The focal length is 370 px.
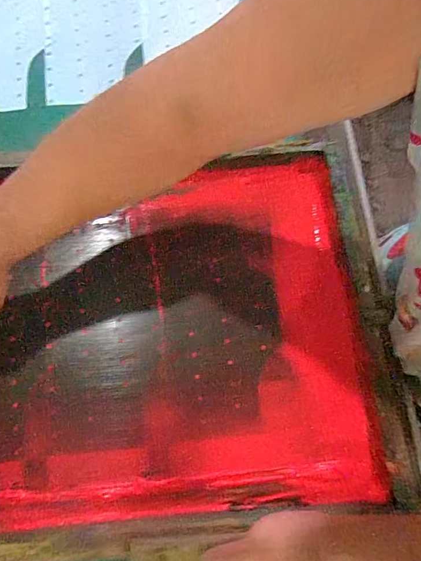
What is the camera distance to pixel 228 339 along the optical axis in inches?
20.15

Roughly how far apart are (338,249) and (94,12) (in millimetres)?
556

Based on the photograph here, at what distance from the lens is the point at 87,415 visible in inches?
17.74

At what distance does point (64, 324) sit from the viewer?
47.5 cm

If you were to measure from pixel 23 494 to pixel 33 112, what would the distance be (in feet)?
1.831

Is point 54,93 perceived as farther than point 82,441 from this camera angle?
Yes

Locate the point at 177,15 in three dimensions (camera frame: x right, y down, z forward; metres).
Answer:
(-0.065, -0.433, 0.670)

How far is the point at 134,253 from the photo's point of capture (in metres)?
0.529

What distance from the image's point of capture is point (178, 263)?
538 mm

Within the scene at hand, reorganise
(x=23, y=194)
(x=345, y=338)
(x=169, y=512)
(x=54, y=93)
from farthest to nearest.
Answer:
(x=54, y=93) > (x=345, y=338) > (x=169, y=512) > (x=23, y=194)

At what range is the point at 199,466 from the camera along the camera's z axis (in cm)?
45.3

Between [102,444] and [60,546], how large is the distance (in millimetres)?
118

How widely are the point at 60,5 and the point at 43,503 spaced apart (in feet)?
2.521

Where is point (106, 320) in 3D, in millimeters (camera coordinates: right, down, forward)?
(-147, 59, 488)

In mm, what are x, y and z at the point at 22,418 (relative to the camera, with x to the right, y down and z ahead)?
(-246, 181, 434)

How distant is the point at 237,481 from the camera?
1.492ft

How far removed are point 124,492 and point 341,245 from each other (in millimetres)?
436

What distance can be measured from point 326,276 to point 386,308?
0.083 metres

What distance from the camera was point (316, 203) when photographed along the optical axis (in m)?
0.563

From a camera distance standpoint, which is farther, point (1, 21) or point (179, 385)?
point (1, 21)

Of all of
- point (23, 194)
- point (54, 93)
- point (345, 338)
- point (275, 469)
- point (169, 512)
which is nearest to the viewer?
point (23, 194)

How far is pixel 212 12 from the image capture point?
2.303 ft
